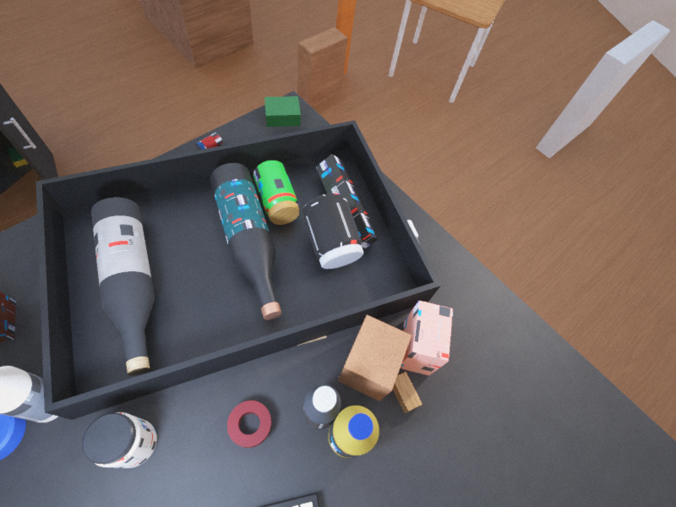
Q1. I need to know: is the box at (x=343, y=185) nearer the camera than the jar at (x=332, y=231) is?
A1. no

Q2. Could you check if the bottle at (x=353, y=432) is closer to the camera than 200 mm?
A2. no

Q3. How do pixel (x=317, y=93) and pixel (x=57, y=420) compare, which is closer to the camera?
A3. pixel (x=57, y=420)

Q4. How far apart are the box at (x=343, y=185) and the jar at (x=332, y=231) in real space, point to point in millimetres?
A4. 144 mm

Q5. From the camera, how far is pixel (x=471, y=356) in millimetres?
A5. 704 mm

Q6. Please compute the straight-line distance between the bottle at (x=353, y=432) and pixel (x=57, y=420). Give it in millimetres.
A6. 443 mm

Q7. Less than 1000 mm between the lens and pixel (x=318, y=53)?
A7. no

